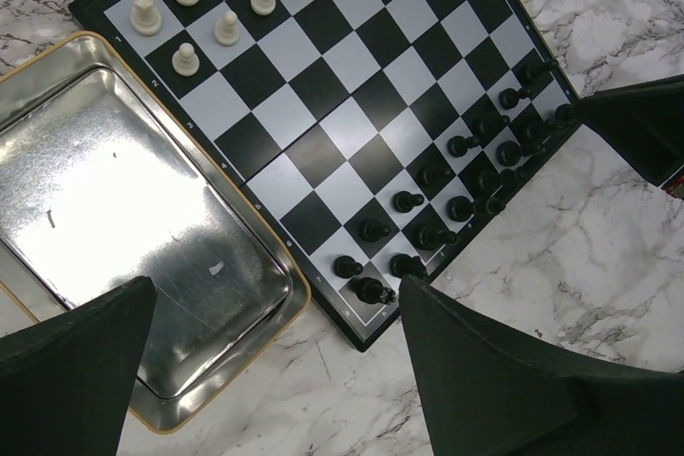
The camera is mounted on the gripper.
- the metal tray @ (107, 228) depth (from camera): 9.9 inches.
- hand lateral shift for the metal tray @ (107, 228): Left 4.2 inches.
